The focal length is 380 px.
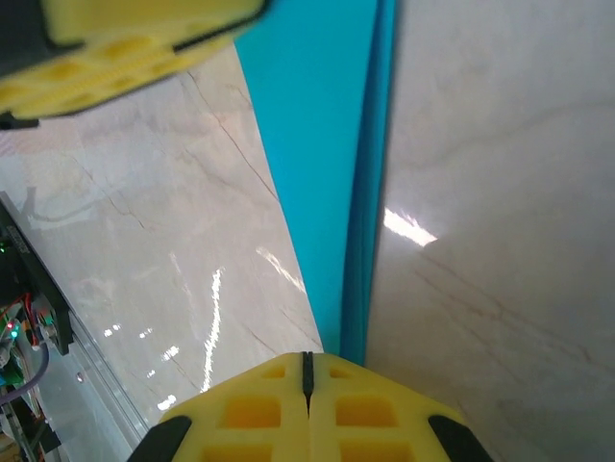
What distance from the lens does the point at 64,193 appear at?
0.731 feet

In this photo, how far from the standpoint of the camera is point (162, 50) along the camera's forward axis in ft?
0.236

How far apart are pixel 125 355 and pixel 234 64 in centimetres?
20.8

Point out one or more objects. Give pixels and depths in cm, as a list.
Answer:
- folded paper (317, 143): 7.8 cm

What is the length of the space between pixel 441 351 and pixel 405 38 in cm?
5.8

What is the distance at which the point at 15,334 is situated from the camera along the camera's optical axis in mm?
400

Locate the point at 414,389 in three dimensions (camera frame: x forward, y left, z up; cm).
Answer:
(8.3, -2.5, -3.4)

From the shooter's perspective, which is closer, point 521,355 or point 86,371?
point 521,355

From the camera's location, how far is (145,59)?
7.2 centimetres

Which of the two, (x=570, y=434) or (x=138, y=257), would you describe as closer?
(x=570, y=434)

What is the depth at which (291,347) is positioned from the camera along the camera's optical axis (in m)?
0.110

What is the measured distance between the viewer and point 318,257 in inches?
3.46

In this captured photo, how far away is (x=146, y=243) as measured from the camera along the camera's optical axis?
16.0 cm

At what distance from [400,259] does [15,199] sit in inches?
15.01

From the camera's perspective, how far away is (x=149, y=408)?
9.05 inches

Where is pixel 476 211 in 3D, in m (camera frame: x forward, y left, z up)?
(0.062, -0.029, 0.003)

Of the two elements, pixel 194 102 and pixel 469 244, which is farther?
pixel 194 102
